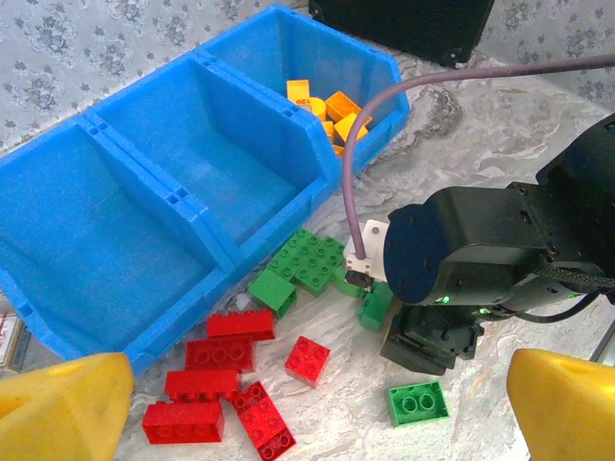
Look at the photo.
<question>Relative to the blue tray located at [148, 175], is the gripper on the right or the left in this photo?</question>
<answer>right</answer>
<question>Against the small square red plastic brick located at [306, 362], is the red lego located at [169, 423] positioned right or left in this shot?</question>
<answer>left</answer>
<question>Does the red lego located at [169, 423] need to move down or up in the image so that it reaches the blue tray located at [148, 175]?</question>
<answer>up</answer>
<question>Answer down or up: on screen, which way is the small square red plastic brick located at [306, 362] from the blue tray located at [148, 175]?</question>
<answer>down</answer>
